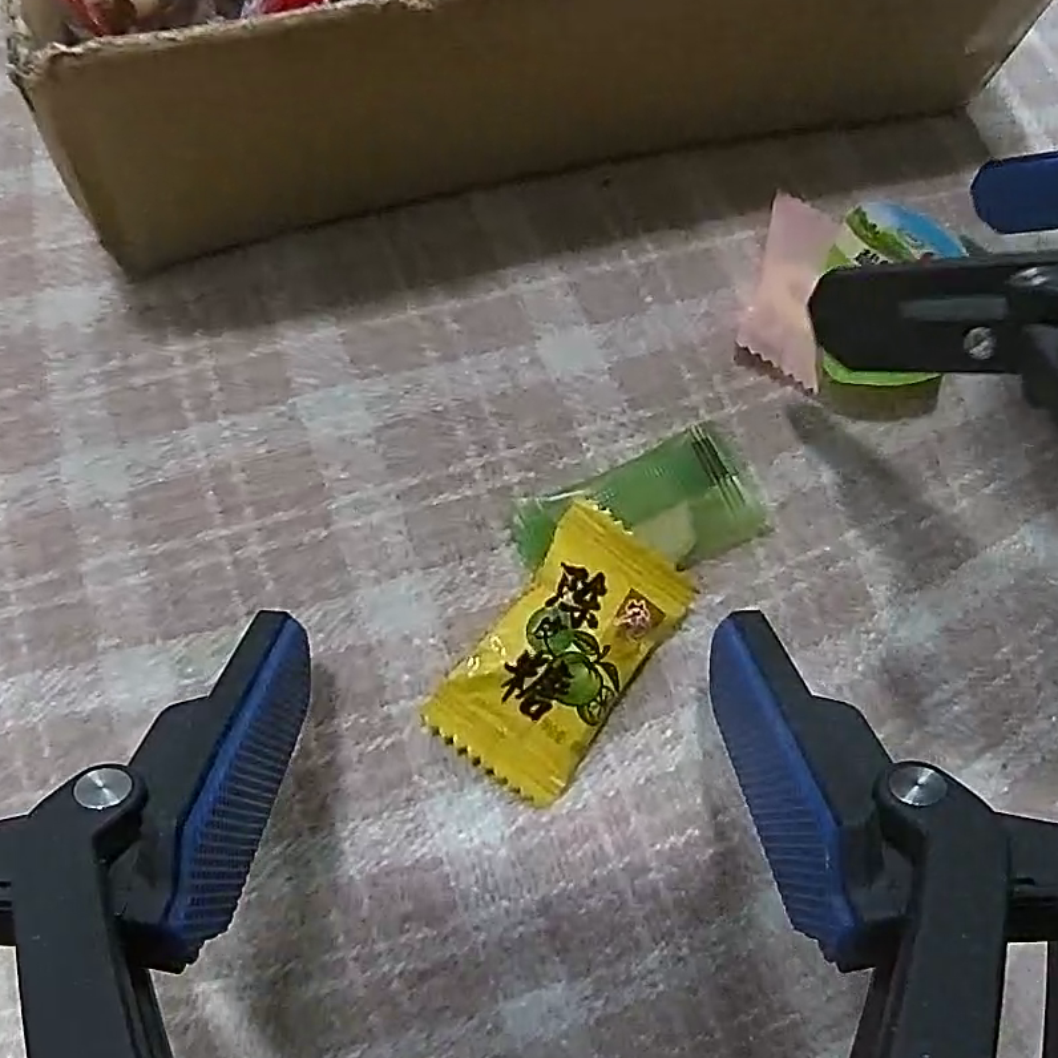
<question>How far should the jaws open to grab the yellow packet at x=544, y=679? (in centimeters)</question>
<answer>2.5 cm.</answer>
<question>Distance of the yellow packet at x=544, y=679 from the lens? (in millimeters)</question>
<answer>132 mm.</answer>
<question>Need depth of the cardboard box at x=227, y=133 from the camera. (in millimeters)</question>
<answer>127 mm.</answer>
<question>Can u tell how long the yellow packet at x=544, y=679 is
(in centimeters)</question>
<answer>4.8 cm.</answer>
